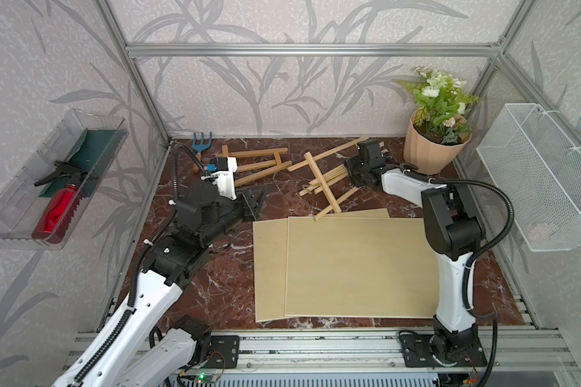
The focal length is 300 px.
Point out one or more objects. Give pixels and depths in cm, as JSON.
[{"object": "red spray bottle", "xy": [58, 214], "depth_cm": 58.5}, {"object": "potted plant with flowers", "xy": [438, 130], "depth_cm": 105.4}, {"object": "green sheet in tray", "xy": [91, 150], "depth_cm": 78.0}, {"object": "aluminium base rail", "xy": [274, 363], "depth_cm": 74.2}, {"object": "aluminium cage frame", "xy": [500, 59], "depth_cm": 96.3}]
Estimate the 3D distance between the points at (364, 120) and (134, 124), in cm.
85.6
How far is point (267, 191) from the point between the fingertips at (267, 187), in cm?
1.6
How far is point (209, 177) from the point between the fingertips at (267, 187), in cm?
14.6
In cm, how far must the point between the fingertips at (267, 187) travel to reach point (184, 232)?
22.4
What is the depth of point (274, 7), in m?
0.88
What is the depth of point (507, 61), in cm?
93.6
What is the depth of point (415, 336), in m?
0.77
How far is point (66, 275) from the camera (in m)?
0.75
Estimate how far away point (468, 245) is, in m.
0.58
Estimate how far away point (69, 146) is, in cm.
75.4
